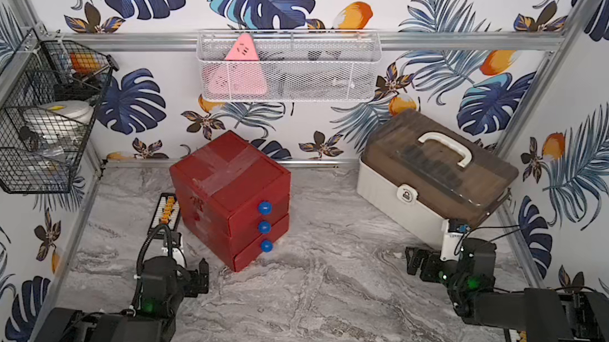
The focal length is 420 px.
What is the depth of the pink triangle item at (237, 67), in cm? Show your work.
Actual span ~ 11.8 cm
Endpoints: (237, 39), (237, 95)
Apparent span = 95 - 39 = 56 px
Depth = focal length * actual span / apparent span = 420 * 11.8 / 56 = 88.5 cm
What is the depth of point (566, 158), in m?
0.965
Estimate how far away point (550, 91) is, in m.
1.030
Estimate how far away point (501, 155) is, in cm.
120.0
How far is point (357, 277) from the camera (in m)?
1.001
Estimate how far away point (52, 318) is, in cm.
50.6
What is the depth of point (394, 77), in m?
1.052
